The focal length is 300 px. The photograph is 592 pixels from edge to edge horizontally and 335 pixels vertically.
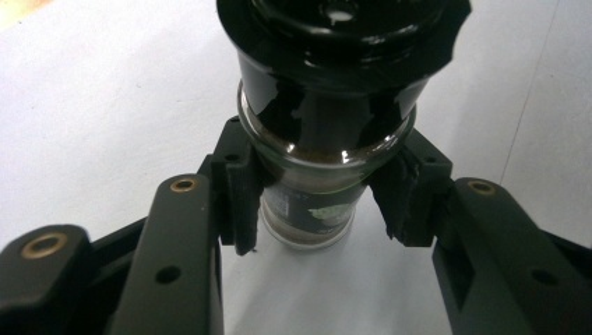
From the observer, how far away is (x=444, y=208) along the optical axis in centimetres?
6.2

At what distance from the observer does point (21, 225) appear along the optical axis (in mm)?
134

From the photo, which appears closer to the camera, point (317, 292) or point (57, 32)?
point (317, 292)

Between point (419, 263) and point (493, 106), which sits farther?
point (493, 106)

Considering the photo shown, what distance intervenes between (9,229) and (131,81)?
0.093 metres

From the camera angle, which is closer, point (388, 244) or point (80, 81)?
point (388, 244)

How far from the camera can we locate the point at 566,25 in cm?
20.8

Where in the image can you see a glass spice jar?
(314,189)

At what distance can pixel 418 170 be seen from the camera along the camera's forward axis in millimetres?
64

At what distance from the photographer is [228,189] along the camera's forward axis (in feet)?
0.209

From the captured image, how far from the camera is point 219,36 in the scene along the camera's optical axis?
0.195 m

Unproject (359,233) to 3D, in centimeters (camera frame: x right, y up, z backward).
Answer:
(2.8, -2.9, -13.5)

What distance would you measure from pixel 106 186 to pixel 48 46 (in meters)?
0.114

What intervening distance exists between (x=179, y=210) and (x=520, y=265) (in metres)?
0.051

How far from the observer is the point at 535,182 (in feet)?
0.491

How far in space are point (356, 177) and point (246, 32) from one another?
0.037 m

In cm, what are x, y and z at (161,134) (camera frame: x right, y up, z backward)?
(-7.1, 1.7, -15.8)

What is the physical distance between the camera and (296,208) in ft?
0.267
